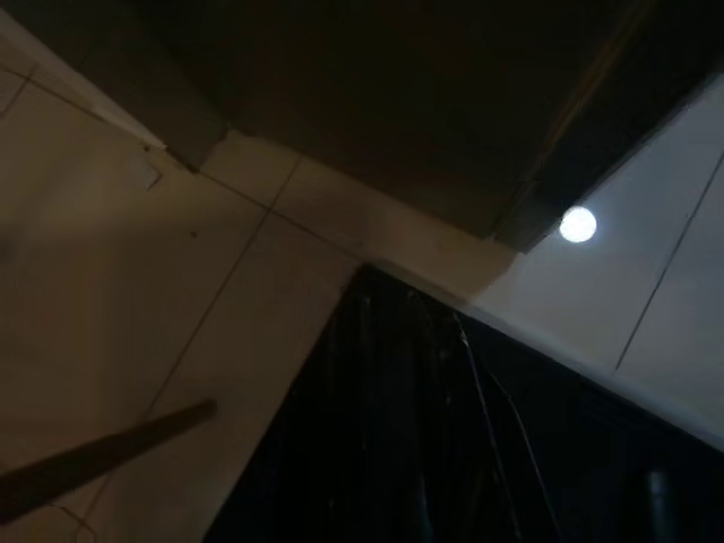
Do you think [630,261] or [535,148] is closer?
[535,148]

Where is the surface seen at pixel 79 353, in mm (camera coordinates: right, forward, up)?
(-522, 828, -149)

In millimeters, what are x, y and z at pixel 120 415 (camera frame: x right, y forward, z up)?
(-429, 797, -255)

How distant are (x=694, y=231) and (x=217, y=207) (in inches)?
31.87

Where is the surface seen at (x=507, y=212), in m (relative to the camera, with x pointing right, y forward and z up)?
(0.183, 0.565, 0.076)

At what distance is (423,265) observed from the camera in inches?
30.14

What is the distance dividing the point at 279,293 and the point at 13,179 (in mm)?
614

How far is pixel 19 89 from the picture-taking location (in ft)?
3.085

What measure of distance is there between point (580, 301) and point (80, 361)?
87.9 cm

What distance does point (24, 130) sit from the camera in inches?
36.27

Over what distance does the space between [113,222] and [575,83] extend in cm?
83.6

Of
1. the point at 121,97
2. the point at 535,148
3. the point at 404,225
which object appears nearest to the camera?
the point at 535,148

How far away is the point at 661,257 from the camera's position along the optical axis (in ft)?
2.312

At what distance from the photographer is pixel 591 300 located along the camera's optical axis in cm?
70.6

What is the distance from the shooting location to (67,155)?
0.897m

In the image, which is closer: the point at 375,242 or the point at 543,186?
the point at 543,186

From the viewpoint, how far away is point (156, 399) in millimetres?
794

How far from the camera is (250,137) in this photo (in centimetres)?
86.2

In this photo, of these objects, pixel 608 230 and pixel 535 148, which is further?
pixel 608 230

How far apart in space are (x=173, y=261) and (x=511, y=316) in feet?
1.990

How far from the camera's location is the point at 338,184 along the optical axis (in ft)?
2.697

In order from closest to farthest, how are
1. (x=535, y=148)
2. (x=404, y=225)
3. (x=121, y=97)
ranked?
(x=535, y=148) < (x=121, y=97) < (x=404, y=225)

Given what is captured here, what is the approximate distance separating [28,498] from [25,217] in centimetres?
65.5
